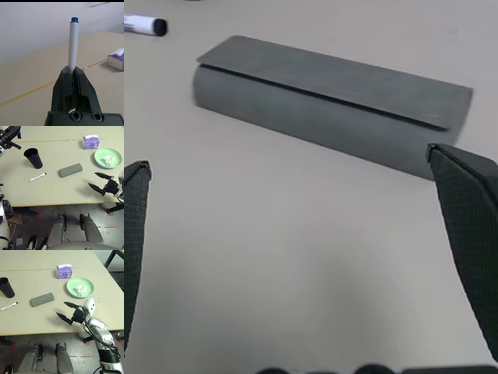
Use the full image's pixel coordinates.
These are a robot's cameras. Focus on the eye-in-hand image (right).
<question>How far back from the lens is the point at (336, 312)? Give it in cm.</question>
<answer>19.8 centimeters</answer>
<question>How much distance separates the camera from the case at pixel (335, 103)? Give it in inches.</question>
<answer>9.7 inches</answer>
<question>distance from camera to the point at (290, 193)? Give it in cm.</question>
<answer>24.4 centimeters</answer>
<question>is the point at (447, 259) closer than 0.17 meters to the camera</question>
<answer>no</answer>
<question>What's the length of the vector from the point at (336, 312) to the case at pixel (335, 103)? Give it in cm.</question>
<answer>10.2 centimeters</answer>
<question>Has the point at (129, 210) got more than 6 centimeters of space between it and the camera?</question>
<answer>yes</answer>
